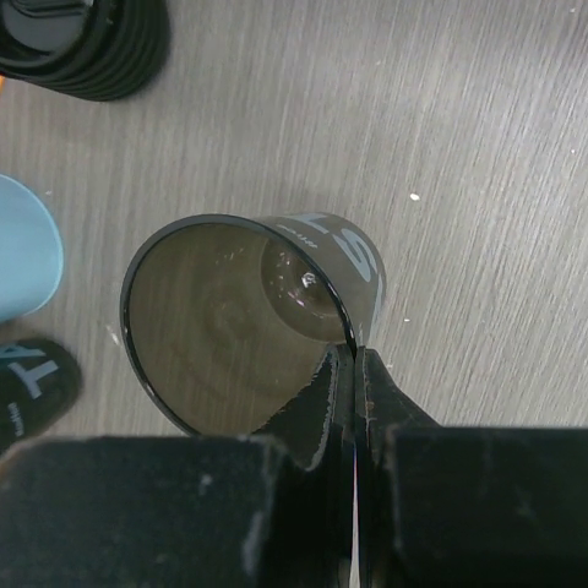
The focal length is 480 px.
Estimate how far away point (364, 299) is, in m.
0.188
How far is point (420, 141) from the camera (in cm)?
29.4
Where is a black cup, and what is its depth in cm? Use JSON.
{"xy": [235, 303], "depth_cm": 21.7}
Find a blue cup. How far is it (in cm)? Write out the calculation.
Location: (15, 238)
Edge pixels: (17, 181), (17, 315)
Apparent size = 315 − 181 = 134 px
Actual size ≈ 9.2 cm
Depth = focal length × actual size / apparent size = 480 × 9.2 / 134 = 33.0 cm
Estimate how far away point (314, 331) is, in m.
0.236
